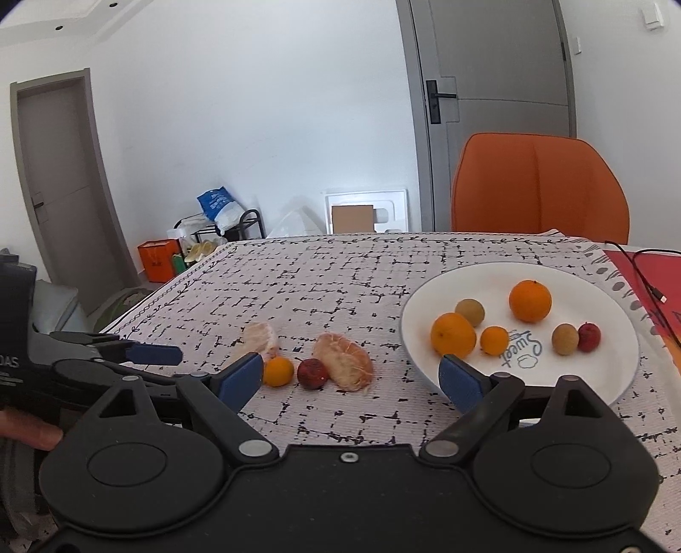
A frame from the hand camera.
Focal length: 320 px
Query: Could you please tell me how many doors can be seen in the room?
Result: Two doors can be seen in the room.
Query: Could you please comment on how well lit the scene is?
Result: The scene is evenly and brightly lit, so the objects on the table are easy to see.
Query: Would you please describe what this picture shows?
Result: A black gripper with blue-padded fingers faces a table with a patterned cloth, where fruit sits both on a white plate and on the cloth, with an orange chair, white walls and grey doors behind.
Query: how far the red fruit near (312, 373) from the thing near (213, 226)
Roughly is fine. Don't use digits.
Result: one hundred ninety-two centimetres
